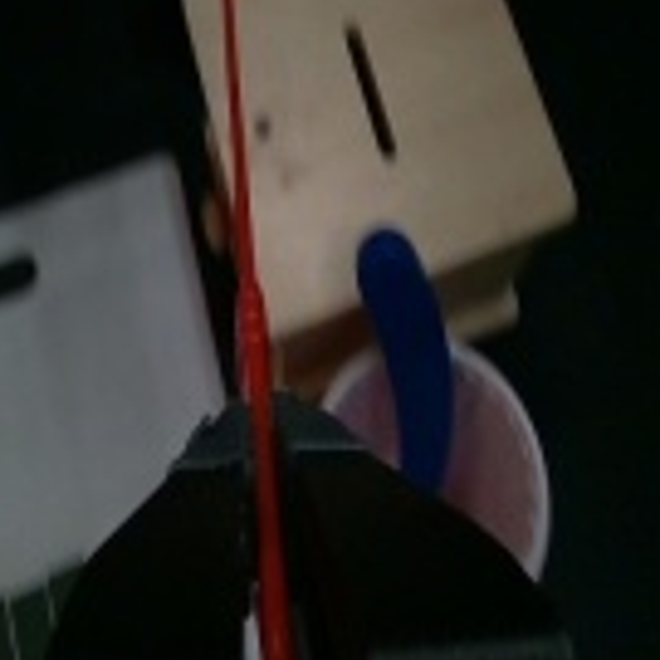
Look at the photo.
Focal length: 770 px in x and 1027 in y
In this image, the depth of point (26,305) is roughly 440 millimetres.
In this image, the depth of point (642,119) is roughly 503 millimetres.
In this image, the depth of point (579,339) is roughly 450 millimetres.
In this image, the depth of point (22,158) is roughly 476 millimetres.
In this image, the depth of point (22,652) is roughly 361 millimetres.
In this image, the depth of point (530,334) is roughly 449 millimetres.
